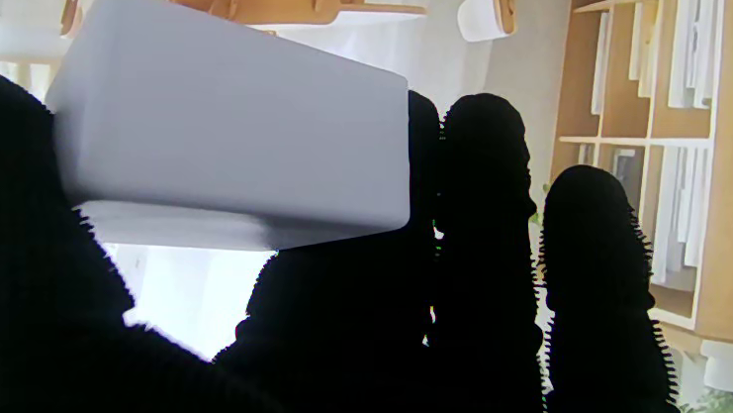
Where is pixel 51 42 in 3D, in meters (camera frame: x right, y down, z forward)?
(-0.420, -0.220, 0.699)

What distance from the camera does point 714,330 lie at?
15.79 inches

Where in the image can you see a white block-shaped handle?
(234, 118)

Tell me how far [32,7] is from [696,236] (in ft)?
2.688

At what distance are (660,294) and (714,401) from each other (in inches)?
3.37

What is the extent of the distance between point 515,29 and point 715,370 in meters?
0.308

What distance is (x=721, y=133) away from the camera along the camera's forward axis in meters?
0.398

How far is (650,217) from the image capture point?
413 mm

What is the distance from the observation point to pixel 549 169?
446 millimetres

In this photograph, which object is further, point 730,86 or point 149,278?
point 149,278

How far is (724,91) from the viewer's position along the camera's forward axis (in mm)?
400

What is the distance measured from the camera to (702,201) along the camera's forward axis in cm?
40.0

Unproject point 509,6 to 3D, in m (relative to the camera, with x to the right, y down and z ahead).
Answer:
(0.128, -0.178, 0.470)

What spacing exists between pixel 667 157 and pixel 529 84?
0.121 metres

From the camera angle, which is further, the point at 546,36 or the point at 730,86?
the point at 546,36

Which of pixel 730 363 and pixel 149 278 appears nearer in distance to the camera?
pixel 730 363

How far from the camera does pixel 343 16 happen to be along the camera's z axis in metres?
0.534

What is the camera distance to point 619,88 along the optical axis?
42.8cm
